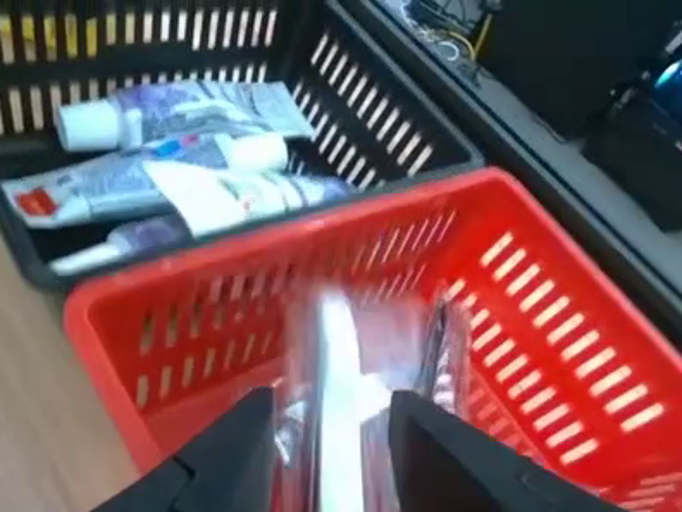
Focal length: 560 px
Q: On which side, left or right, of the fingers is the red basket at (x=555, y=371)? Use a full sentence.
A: Relative to the gripper, the red basket at (x=555, y=371) is on the right.
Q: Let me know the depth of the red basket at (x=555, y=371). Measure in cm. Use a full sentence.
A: In this image, the depth of the red basket at (x=555, y=371) is roughly 18.8 cm.
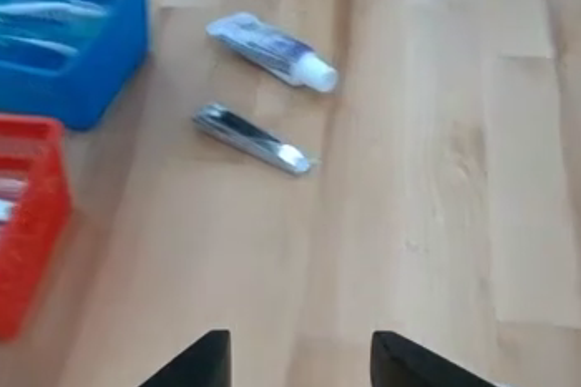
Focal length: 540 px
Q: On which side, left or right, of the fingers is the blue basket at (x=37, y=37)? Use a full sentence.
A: Relative to the gripper, the blue basket at (x=37, y=37) is on the left.
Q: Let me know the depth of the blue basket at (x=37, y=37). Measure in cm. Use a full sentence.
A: In this image, the depth of the blue basket at (x=37, y=37) is roughly 36.6 cm.
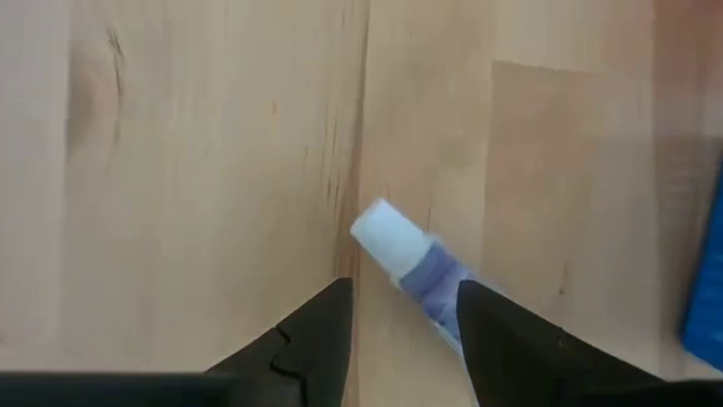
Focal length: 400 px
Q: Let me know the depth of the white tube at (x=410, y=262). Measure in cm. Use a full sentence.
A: In this image, the depth of the white tube at (x=410, y=262) is roughly 12.3 cm.
